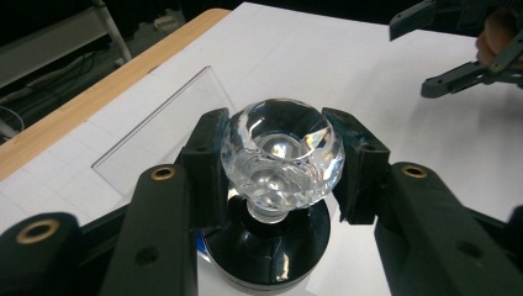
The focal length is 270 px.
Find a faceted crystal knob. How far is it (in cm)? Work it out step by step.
Position in the image: (281, 147)
Endpoints: (234, 184), (330, 124)
Size in pixels = √((330 - 234)² + (184 - 124)²) = 113 px
Actual size ≈ 4.0 cm
Depth = focal length × actual size / size in pixels = 270 × 4.0 / 113 = 9.6 cm
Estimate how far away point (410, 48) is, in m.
0.411
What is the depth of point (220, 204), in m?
0.086
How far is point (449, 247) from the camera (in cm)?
5.3
